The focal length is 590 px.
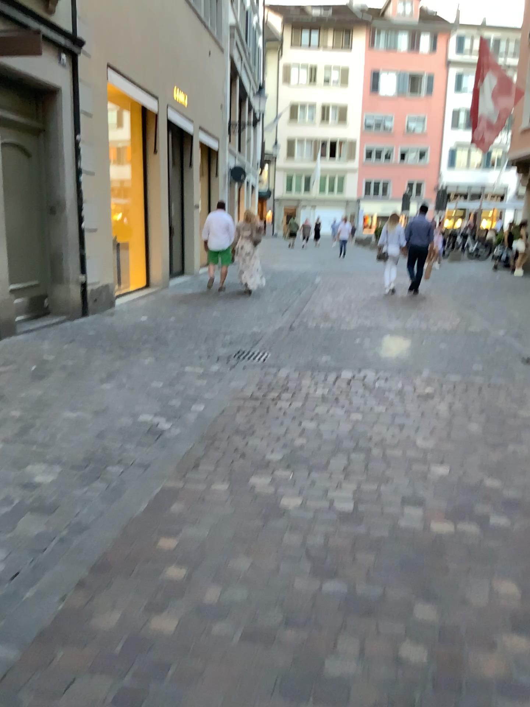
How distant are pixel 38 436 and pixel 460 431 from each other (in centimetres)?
265

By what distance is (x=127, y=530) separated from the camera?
253 centimetres

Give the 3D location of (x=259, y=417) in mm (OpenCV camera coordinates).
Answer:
(-31, 495, 4082)

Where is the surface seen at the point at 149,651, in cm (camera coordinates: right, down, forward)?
(-36, 95, 182)

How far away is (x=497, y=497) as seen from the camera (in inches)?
110

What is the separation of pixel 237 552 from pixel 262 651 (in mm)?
537

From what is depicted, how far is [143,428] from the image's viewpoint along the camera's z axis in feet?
12.8

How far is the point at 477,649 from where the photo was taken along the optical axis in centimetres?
182

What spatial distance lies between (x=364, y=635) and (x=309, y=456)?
1.55 meters

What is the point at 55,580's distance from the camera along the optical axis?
2.15m

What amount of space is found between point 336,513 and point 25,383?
3.13 metres

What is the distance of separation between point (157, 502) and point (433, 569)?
1278mm

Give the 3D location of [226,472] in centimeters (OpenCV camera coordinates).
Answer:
(-20, 68, 314)

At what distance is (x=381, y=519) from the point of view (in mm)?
2666

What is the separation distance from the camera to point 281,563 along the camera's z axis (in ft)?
7.45

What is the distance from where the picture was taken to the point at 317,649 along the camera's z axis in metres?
1.84

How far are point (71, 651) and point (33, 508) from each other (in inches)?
40.1

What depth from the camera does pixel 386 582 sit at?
2172mm
